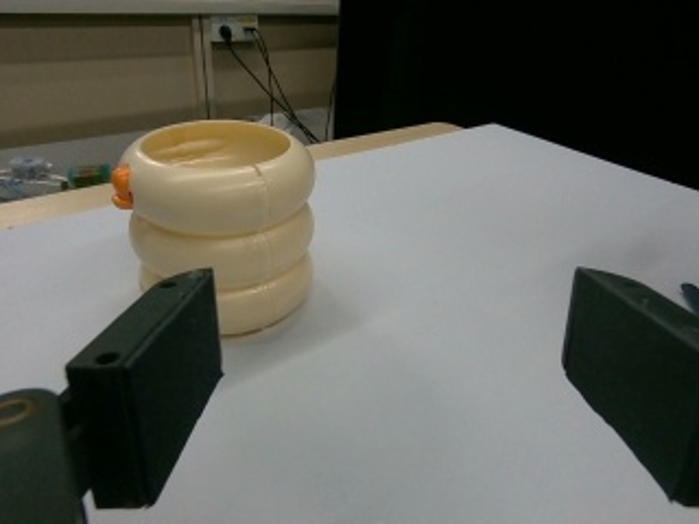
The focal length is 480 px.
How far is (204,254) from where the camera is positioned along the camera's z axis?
0.24 meters

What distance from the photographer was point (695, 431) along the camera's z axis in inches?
2.64

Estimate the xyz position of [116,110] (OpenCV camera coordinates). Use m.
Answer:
(-0.754, -0.493, 1.541)

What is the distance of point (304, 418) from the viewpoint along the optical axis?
0.23 m

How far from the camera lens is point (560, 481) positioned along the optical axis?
20.6cm

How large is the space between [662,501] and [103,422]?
0.23 m

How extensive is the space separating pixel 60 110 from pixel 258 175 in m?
1.53

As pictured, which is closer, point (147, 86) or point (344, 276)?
point (344, 276)

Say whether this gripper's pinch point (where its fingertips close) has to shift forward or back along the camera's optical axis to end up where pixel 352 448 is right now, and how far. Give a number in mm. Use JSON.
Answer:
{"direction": "forward", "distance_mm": 100}

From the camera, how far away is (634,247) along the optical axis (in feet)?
1.30

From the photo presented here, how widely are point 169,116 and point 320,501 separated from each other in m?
1.70

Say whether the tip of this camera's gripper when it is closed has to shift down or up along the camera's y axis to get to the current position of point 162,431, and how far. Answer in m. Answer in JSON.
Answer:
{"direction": "down", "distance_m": 0.019}

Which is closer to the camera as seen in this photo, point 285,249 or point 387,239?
point 285,249

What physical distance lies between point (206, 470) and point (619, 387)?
17.1cm

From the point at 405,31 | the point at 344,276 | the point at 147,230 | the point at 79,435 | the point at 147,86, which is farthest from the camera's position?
the point at 147,86

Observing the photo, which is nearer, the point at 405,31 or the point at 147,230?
the point at 147,230

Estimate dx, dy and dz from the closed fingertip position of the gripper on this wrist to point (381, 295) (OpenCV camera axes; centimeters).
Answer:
(1.0, 1.5, 20.2)

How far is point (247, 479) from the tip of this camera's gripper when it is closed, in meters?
0.13

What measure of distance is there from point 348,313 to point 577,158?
444 millimetres

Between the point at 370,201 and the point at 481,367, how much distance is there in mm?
216

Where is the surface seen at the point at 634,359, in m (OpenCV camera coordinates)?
(0.049, 0.017, 0.080)

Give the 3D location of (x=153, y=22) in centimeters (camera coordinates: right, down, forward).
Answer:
(-60.7, -74.4, 147.3)

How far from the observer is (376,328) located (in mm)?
286

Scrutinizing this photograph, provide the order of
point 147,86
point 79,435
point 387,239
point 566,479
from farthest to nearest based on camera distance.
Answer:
1. point 147,86
2. point 387,239
3. point 566,479
4. point 79,435

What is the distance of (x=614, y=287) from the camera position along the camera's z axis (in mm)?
87

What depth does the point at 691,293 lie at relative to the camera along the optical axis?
0.33 metres

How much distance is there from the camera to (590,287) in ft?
0.30
